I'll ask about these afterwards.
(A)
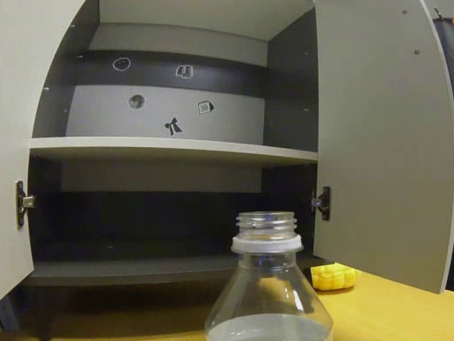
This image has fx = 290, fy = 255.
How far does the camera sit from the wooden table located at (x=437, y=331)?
roughly 30.7 centimeters
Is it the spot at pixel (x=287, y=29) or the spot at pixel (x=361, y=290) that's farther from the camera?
the spot at pixel (x=287, y=29)
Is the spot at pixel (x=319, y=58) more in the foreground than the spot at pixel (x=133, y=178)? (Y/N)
Y
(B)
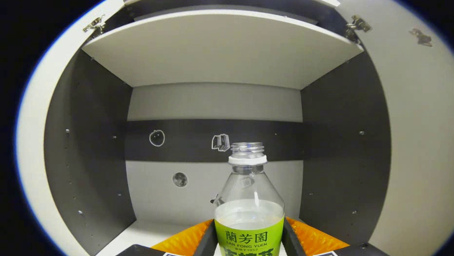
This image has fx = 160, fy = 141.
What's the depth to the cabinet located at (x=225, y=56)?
roughly 28.2 centimeters
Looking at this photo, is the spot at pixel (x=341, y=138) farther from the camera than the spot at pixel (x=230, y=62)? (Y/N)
N
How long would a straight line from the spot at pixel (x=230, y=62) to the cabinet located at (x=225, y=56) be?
roughly 2.7 centimeters
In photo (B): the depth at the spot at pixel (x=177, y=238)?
roughly 8.9 centimeters
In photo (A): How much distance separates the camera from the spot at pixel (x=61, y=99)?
roughly 50.2 centimeters
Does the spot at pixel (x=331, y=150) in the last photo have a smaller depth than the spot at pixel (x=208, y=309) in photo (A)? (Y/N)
Y
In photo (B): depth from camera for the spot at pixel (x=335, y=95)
roughly 26.8 centimeters
